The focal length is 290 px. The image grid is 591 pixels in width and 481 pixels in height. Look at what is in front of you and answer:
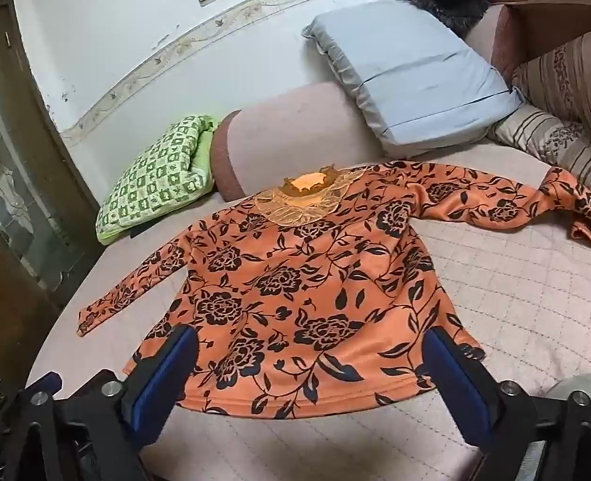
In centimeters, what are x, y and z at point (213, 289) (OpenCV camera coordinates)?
(-15.2, 9.0, 52.0)

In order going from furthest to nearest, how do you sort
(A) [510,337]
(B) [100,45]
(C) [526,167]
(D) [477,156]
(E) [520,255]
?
1. (B) [100,45]
2. (D) [477,156]
3. (C) [526,167]
4. (E) [520,255]
5. (A) [510,337]

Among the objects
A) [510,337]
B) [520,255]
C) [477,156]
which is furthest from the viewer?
[477,156]

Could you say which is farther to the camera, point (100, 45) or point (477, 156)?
point (100, 45)

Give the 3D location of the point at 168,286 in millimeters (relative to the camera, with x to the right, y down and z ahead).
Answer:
(-298, 107, 635)

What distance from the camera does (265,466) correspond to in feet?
0.873

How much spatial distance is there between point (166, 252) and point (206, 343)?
0.369 meters

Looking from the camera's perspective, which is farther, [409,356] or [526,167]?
[526,167]

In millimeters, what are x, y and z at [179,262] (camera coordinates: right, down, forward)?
(-281, 53, 666)

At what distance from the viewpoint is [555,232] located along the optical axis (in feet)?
1.061

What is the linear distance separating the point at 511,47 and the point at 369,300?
765 millimetres

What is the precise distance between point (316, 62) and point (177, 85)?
57.7 cm

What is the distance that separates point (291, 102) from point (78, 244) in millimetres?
1219

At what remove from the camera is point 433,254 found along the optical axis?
1.384 feet

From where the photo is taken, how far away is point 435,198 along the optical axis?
0.474m

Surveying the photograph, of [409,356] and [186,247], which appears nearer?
[409,356]

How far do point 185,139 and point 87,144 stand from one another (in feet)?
2.719

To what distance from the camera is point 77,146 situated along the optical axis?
1.204 meters

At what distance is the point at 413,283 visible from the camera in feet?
1.123

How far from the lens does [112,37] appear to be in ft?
2.908

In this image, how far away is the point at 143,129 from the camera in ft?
3.804

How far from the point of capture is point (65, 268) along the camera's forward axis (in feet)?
3.542

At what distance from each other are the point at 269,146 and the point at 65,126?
1.276 meters
